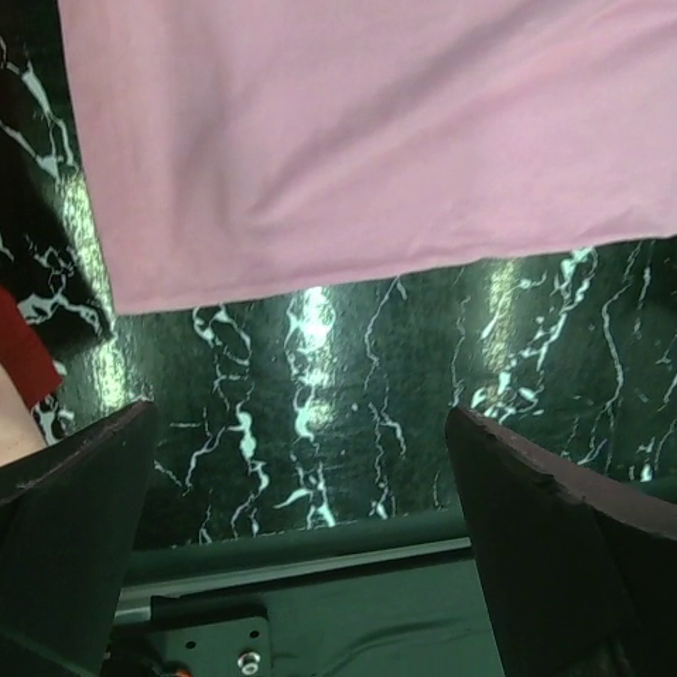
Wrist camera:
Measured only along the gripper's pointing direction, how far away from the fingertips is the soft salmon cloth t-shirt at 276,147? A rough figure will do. The along-axis distance from the fingertips to the soft salmon cloth t-shirt at 276,147 works out to 16 cm.
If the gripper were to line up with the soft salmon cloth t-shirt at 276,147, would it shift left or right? To center on the soft salmon cloth t-shirt at 276,147, the arm must translate left.
